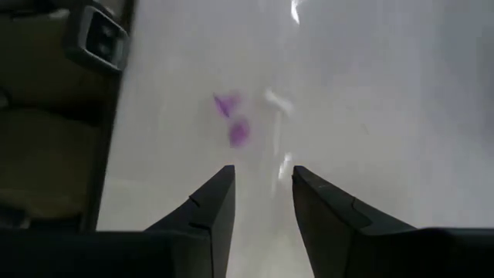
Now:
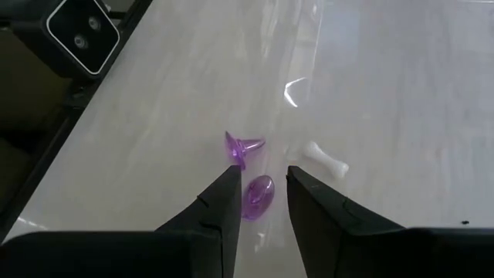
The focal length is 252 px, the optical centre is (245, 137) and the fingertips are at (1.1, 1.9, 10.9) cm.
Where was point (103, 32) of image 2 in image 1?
[116, 35]
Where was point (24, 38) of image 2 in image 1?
[70, 57]
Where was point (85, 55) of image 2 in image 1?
[109, 57]
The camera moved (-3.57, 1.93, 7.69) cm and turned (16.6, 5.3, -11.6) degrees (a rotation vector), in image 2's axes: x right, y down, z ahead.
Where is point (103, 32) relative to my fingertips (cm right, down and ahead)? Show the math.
Same point in image 1: (116, 35)
Lens distortion: small
Without the rotation = (116, 35) rotated by (-16.6, -5.3, 11.6) degrees = (113, 85)
Parallax in y = 85 - 32 = 53 px
Pixels from centre = 85 - 137 = -52 px
Depth = (focal length * move down - pixels from centre * move ahead) / parallax = (252 * 1.93 - (-52) * 7.69) / 53 = (486.36 - (-399.88)) / 53 = 886.24 / 53 = 16.7 cm
Right of the camera = (x - centre x) * depth / focal length = (103 - 245) * 16.7 / 252 = -9.4 cm
Down from the camera = (y - centre y) * depth / focal length = (32 - 137) * 16.7 / 252 = -7.0 cm
Offset = (right, down, depth) - fingertips = (-9.4, -7.0, 16.7) - (1.1, 1.9, 10.9) = (-10.5, -8.9, 5.8) cm
Between the fingers? no
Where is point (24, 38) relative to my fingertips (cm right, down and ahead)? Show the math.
Same point in image 1: (70, 57)
Lens distortion: small
Without the rotation = (70, 57) rotated by (-16.6, -5.3, 11.6) degrees = (60, 94)
Parallax in y = 94 - 38 = 56 px
Pixels from centre = 94 - 137 = -43 px
Depth = (focal length * move down - pixels from centre * move ahead) / parallax = (252 * 1.93 - (-43) * 7.69) / 56 = (486.36 - (-330.67)) / 56 = 817.03 / 56 = 14.6 cm
Right of the camera ~ -13.0 cm
Down from the camera ~ -5.8 cm
Offset = (right, down, depth) - fingertips = (-13.0, -5.8, 14.6) - (1.1, 1.9, 10.9) = (-14.1, -7.7, 3.7) cm
Between the fingers? no
